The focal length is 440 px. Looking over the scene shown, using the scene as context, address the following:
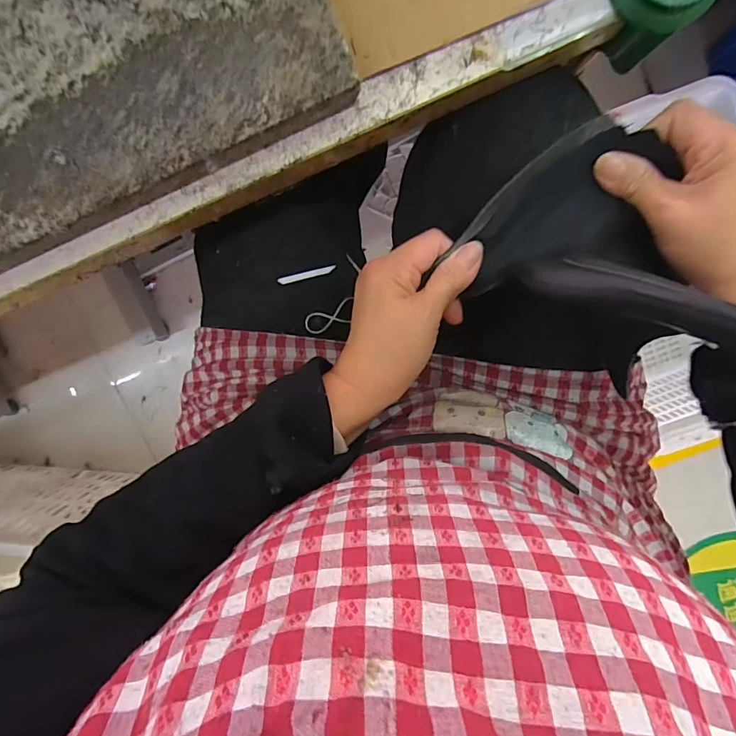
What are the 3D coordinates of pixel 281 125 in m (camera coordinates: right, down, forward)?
(-0.048, -0.135, 0.244)

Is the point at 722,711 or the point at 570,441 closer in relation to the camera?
the point at 722,711

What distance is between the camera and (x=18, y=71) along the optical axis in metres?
0.240

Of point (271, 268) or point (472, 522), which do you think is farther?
point (271, 268)

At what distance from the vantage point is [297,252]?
15.59 inches

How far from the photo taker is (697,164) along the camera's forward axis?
0.825 ft

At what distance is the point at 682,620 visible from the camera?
6.15 inches

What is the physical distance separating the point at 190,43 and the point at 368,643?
288 millimetres

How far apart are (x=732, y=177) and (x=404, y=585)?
274 mm

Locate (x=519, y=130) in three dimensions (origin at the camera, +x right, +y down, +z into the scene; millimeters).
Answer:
(99, -156, 285)

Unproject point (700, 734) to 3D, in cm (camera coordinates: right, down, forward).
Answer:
(9.7, 10.6, 12.8)

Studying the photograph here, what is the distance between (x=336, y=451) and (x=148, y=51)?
248mm

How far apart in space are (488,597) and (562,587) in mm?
29

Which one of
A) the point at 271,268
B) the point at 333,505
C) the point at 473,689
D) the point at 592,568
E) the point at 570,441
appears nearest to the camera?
the point at 473,689

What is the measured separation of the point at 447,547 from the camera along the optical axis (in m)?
0.170

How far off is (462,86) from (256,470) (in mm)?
256

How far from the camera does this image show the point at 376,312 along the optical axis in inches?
10.69

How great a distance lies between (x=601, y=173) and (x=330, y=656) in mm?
306

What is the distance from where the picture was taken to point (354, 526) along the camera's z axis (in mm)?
185

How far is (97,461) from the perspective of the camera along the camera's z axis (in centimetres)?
115.1

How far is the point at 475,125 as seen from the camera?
0.300m

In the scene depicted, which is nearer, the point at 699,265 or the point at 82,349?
the point at 699,265

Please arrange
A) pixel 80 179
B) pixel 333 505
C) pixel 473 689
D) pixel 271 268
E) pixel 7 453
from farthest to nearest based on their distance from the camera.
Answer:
pixel 7 453, pixel 271 268, pixel 80 179, pixel 333 505, pixel 473 689
